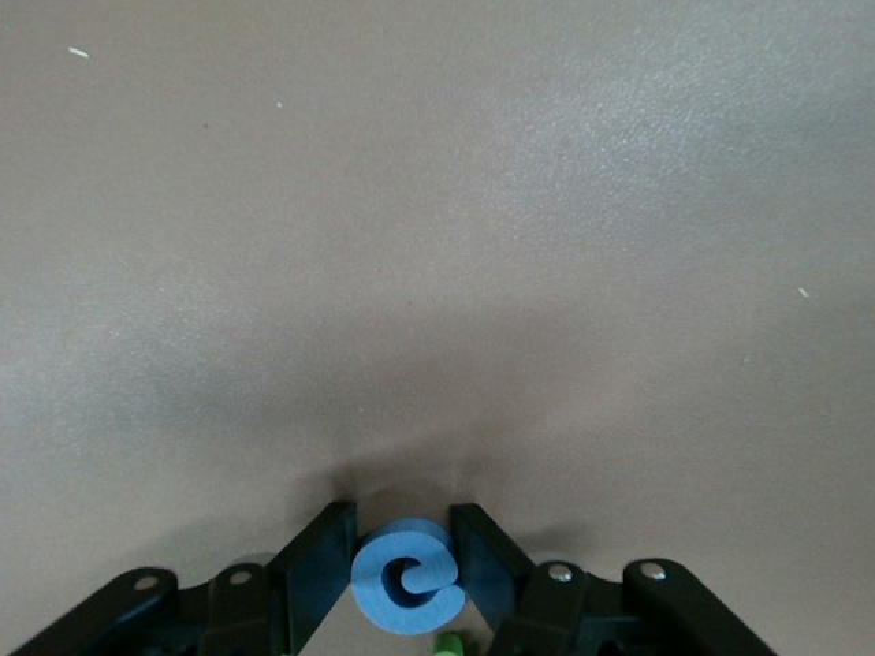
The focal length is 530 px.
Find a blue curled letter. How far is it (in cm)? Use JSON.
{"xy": [405, 570], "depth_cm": 14.4}
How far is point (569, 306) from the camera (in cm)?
14.4
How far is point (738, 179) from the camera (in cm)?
13.8
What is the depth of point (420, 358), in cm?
14.7
